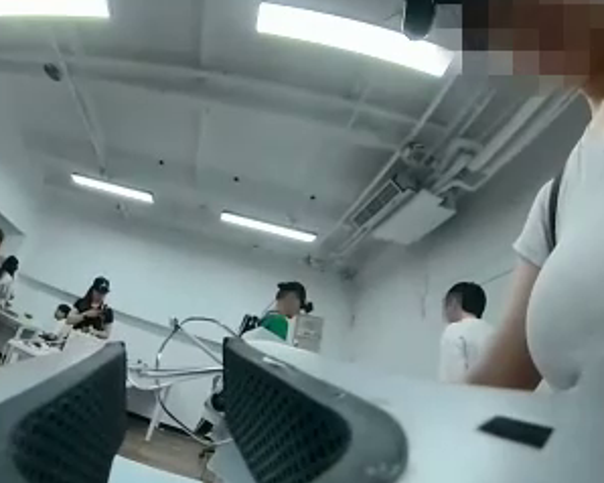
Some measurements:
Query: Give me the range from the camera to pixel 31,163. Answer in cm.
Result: 340.2 cm.
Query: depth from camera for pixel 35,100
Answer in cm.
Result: 258.6 cm.
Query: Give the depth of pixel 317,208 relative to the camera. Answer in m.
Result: 4.529 m.
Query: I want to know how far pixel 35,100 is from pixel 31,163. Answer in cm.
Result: 136.4 cm.
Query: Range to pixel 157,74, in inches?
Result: 100.0 in.
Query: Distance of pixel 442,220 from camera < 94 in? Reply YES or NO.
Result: NO.
